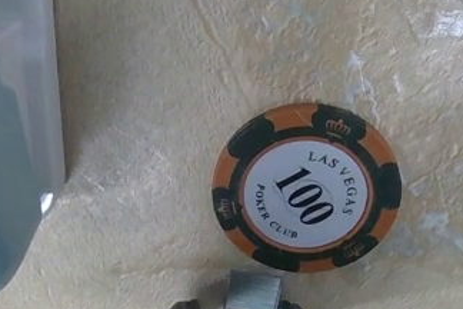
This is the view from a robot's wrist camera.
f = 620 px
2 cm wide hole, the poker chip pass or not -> no
